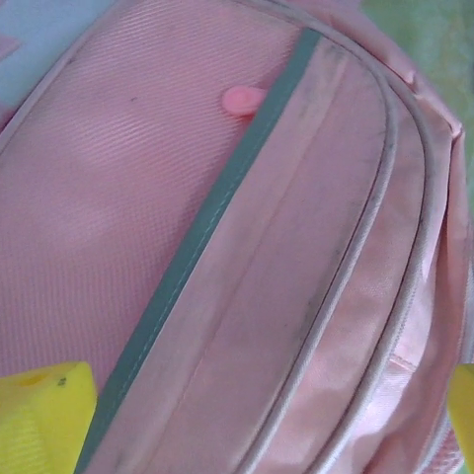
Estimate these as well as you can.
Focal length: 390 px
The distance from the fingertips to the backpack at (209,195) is 78 millimeters.
